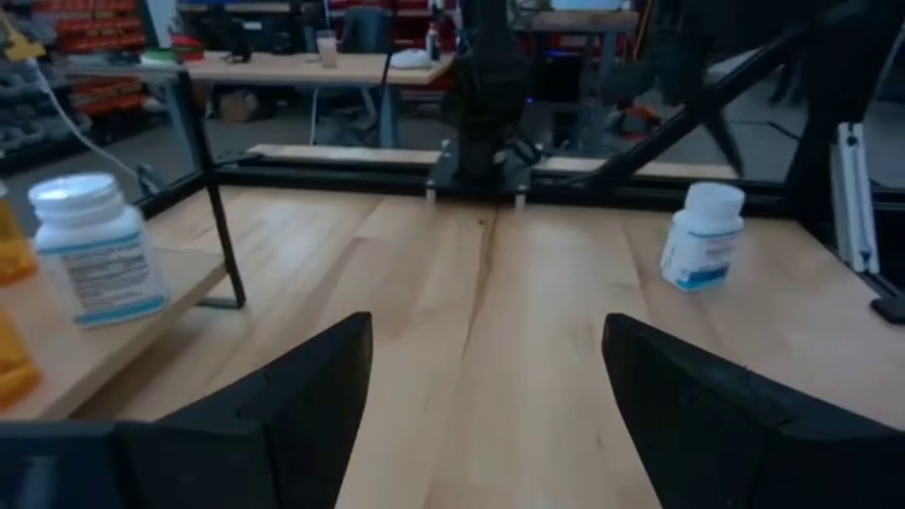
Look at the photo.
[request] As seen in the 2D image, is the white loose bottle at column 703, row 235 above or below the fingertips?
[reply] above
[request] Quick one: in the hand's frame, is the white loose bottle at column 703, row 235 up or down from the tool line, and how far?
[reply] 5.0 centimeters down
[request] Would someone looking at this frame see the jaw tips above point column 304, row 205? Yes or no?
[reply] no
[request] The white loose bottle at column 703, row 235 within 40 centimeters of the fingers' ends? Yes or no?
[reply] yes
